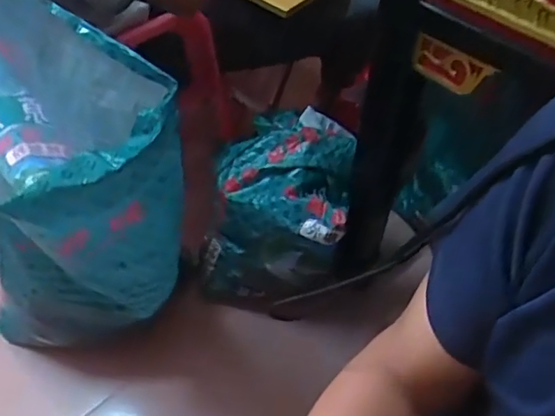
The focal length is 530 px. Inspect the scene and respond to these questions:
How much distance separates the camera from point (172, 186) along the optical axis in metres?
0.744

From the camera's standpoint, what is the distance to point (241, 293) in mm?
1082

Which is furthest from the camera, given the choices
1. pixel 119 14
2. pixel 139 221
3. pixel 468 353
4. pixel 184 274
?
pixel 184 274

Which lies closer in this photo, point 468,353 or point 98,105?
point 468,353

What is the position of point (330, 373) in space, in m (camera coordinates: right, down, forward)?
(0.126, 0.394, 1.274)

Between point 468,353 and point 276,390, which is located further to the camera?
point 276,390

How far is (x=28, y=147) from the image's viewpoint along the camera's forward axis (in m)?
0.949

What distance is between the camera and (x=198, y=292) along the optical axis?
114.1 centimetres

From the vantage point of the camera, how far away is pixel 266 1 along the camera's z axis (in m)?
1.013

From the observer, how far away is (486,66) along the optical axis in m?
0.628

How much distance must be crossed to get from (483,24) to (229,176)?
0.506 meters

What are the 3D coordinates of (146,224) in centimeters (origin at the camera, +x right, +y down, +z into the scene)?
(-18.1, 2.3, 74.2)

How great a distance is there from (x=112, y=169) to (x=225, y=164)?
1.328ft

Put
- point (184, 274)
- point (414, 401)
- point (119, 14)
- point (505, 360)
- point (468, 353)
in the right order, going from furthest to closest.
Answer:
point (184, 274), point (119, 14), point (414, 401), point (468, 353), point (505, 360)

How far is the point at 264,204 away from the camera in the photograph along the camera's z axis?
926 mm

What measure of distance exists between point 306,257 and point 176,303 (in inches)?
13.48

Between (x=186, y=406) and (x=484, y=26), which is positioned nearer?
(x=484, y=26)

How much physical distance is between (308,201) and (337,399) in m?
0.529

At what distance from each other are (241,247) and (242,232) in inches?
1.28

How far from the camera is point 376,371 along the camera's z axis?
39.8cm

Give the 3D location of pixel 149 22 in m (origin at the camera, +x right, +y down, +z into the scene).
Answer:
(-0.213, -0.309, 0.891)

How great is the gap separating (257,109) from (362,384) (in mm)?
1177

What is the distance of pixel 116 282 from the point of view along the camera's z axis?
0.812m
